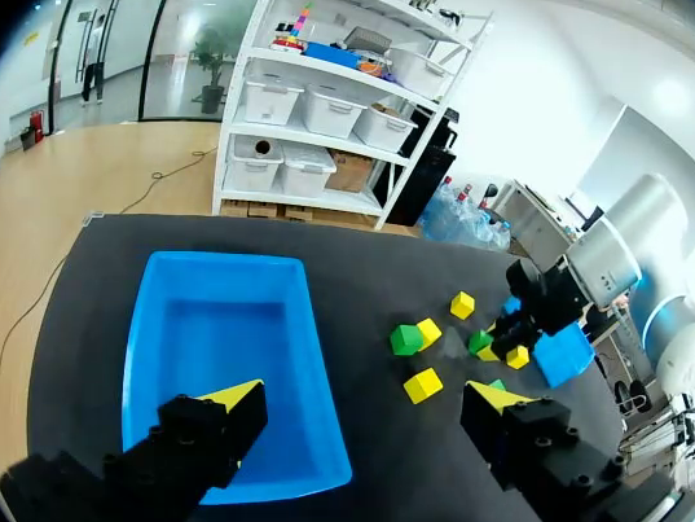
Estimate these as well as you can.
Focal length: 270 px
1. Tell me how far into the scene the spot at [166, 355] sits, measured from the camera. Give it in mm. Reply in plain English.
The spot at [166, 355] sits about 227 mm away.
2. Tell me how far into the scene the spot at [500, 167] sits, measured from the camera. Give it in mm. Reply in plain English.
The spot at [500, 167] sits about 2256 mm away.
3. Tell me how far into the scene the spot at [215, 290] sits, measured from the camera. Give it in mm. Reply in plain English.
The spot at [215, 290] sits about 287 mm away.
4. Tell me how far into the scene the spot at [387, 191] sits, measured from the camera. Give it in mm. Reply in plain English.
The spot at [387, 191] sits about 1878 mm away.
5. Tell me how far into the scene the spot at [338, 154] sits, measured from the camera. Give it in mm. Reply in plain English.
The spot at [338, 154] sits about 1614 mm away.
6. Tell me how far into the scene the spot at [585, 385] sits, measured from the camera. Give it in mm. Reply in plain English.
The spot at [585, 385] sits about 434 mm away.
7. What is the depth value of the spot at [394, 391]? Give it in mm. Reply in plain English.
297 mm.
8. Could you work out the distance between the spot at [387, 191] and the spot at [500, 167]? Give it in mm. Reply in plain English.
Straight line: 1323 mm.
